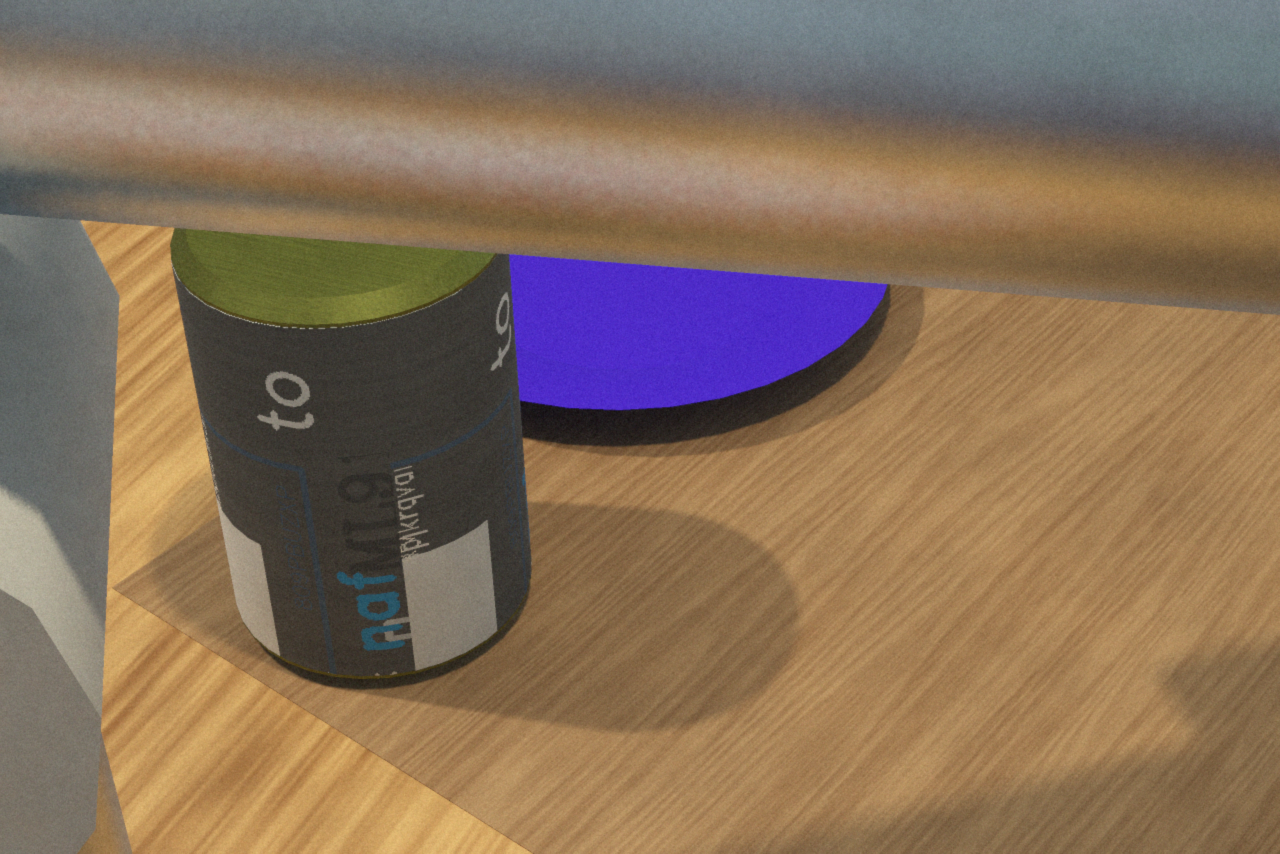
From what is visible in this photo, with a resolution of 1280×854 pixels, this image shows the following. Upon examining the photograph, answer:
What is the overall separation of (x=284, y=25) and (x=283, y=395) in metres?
0.22

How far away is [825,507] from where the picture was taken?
542 millimetres

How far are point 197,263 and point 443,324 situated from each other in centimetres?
5.4

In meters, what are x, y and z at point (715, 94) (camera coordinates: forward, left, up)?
(0.250, -0.009, 0.040)

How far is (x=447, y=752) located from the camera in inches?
18.72

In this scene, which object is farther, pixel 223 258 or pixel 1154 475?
pixel 1154 475

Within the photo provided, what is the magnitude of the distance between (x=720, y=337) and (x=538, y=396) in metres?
0.07

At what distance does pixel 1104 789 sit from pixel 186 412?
10.83 inches

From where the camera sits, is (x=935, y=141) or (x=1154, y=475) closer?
(x=935, y=141)

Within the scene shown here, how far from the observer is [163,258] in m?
0.65

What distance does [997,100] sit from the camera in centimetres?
26.4

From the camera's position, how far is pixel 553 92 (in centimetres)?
24.3

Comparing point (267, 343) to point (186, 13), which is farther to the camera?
point (267, 343)

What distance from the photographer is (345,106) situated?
23.6 centimetres

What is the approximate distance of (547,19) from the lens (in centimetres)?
24.0

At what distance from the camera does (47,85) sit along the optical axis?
0.738ft

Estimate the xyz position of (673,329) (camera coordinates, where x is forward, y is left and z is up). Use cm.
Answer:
(60.2, -1.0, 2.8)
